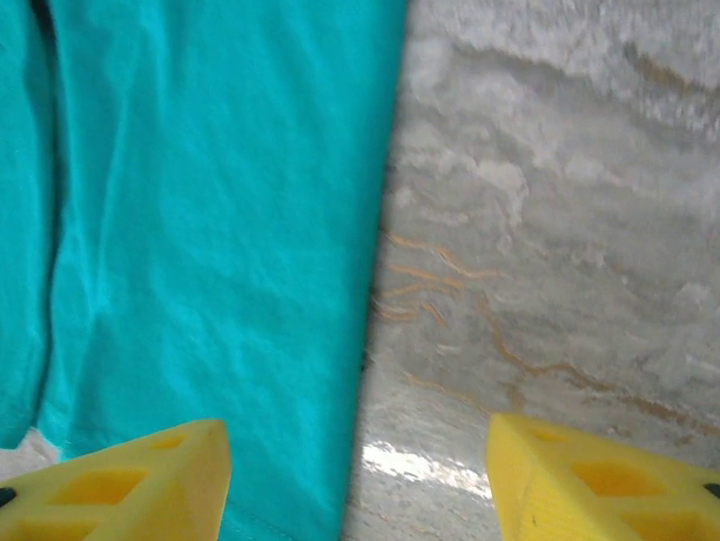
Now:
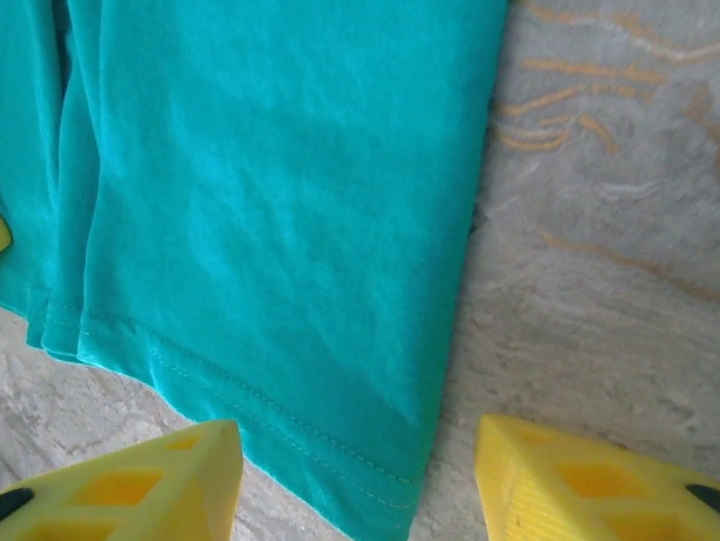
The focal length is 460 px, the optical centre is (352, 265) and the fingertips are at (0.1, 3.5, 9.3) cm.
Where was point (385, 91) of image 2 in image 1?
[304, 279]
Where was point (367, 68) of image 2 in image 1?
[292, 263]
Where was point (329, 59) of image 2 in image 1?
[268, 252]
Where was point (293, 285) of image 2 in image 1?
[241, 404]
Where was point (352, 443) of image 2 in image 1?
[284, 527]
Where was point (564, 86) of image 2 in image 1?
[412, 283]
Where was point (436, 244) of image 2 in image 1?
[337, 380]
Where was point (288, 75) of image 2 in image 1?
[241, 257]
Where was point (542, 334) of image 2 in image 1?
[410, 441]
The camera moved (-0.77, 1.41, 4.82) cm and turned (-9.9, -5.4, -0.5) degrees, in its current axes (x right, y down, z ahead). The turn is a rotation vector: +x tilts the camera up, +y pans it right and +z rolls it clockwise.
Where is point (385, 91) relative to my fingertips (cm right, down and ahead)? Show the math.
In image 1: (304, 279)
Lens distortion: small
With the camera's turn undone = (304, 279) rotated by (9.9, 5.4, 0.5) degrees = (348, 199)
Parallax in y = 199 - 91 = 108 px
Pixels from centre = 199 - 265 = -66 px
Depth = (focal length * move down - pixels from centre * move ahead) / parallax = (460 * 1.41 - (-66) * 4.82) / 108 = (648.6 - (-318.12)) / 108 = 966.72 / 108 = 9.0 cm
Right of the camera = (x - centre x) * depth / focal length = (385 - 352) * 9.0 / 460 = 0.6 cm
Down from the camera = (y - centre y) * depth / focal length = (91 - 265) * 9.0 / 460 = -3.4 cm
Offset = (right, down, depth) - fingertips = (0.6, -3.4, 9.0) - (0.1, 3.5, 9.3) = (0.5, -6.9, -0.3) cm
Between the fingers? no
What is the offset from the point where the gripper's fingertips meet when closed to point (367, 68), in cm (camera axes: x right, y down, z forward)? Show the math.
In image 1: (292, 263)
Lens distortion: small
With the camera's turn undone = (292, 263) rotated by (9.9, 5.4, 0.5) degrees = (336, 183)
Parallax in y = 183 - 68 = 115 px
Pixels from centre = 183 - 265 = -82 px
Depth = (focal length * move down - pixels from centre * move ahead) / parallax = (460 * 1.41 - (-82) * 4.82) / 115 = (648.6 - (-395.24)) / 115 = 1043.84 / 115 = 9.1 cm
Right of the camera = (x - centre x) * depth / focal length = (367 - 352) * 9.1 / 460 = 0.3 cm
Down from the camera = (y - centre y) * depth / focal length = (68 - 265) * 9.1 / 460 = -3.9 cm
Offset = (right, down, depth) - fingertips = (0.3, -3.9, 9.1) - (0.1, 3.5, 9.3) = (0.2, -7.4, -0.2) cm
Between the fingers? no
